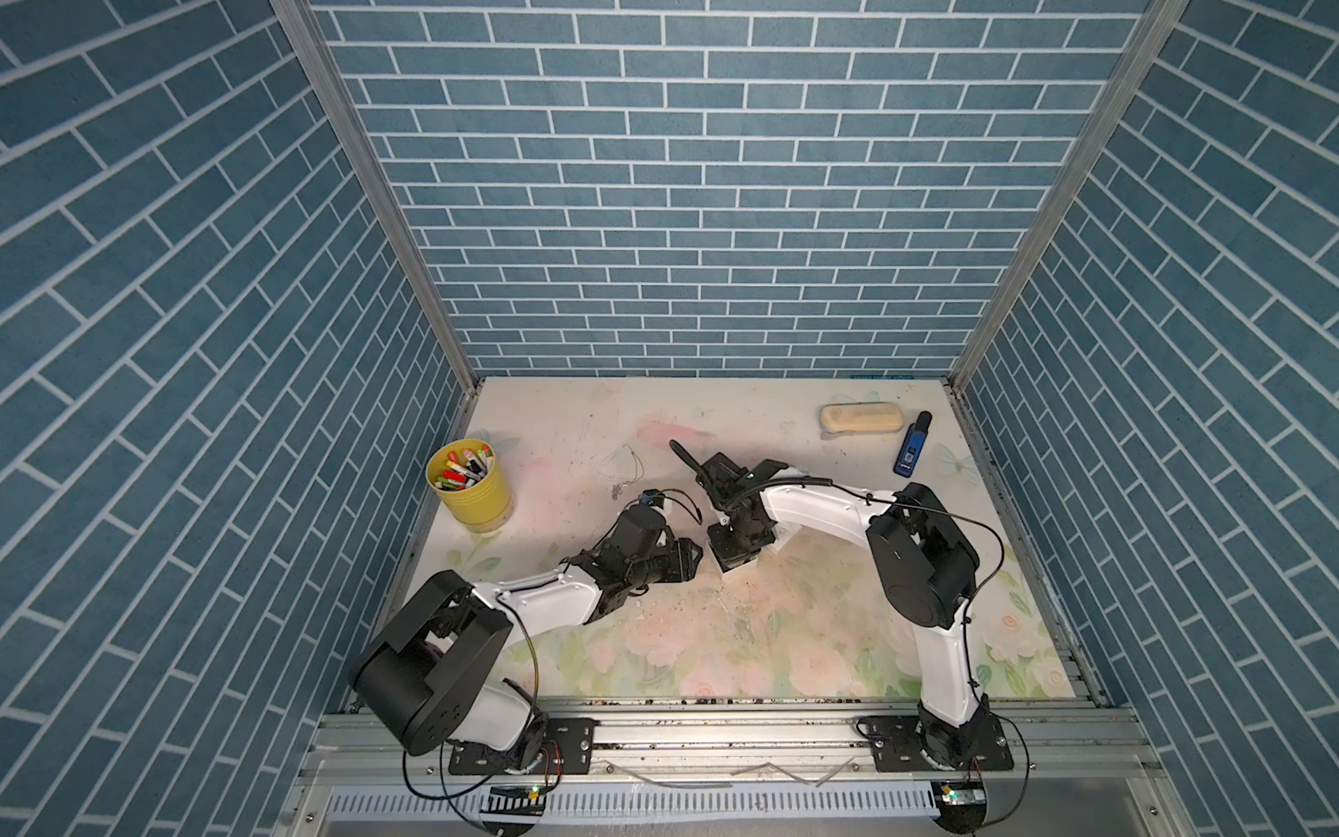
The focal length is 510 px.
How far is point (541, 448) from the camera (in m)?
1.102
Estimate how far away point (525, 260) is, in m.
1.020
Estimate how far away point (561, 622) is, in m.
0.592
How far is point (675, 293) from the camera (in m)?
1.084
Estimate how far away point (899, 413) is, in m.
1.127
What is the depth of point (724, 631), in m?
0.866
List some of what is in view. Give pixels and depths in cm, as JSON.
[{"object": "silver necklace", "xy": [616, 491], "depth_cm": 103.6}, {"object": "yellow cup", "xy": [485, 505], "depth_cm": 89.5}, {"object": "aluminium base rail", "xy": [625, 751], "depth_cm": 76.0}]
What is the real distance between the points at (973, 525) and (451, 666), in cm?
52.2
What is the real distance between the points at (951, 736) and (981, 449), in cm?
71.2
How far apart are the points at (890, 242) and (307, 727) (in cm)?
126.1
